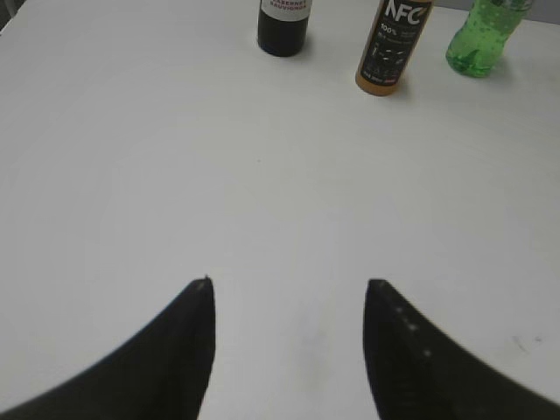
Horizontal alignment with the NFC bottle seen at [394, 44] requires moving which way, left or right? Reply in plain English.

To grasp the NFC bottle seen at [394, 44], the jaws have to slide right.

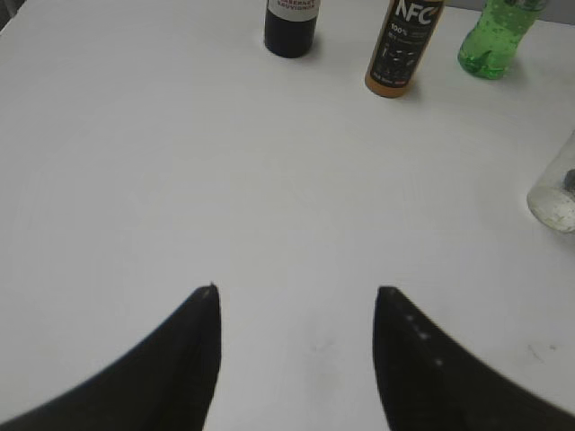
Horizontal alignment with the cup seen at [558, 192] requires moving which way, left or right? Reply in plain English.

To grasp the cup seen at [558, 192], the jaws have to slide right.

